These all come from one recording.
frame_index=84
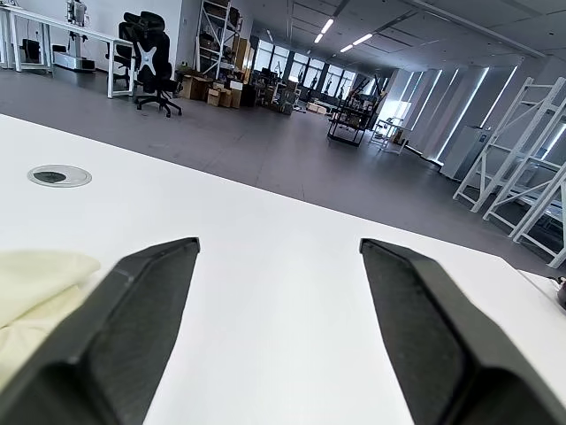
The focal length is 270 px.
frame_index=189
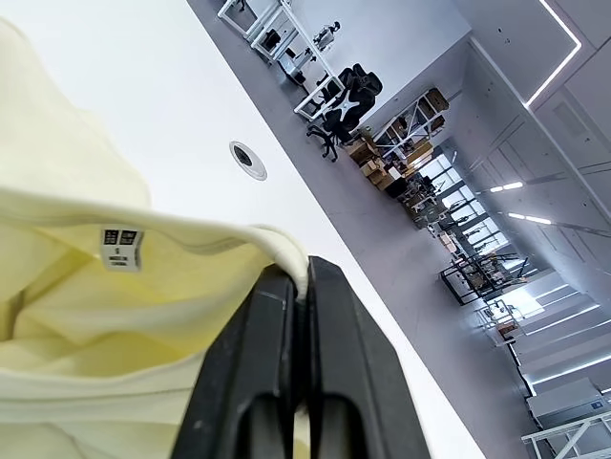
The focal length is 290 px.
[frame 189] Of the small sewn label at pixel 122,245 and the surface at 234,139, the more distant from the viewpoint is the surface at 234,139.
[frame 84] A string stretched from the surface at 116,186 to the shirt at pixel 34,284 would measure 17.9 centimeters.
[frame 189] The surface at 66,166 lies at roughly 13.9 centimeters from the camera.
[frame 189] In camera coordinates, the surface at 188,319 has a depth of 9.7 centimeters.
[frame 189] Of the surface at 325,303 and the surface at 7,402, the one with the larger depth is the surface at 7,402.
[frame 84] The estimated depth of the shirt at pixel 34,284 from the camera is 18.0 centimeters.
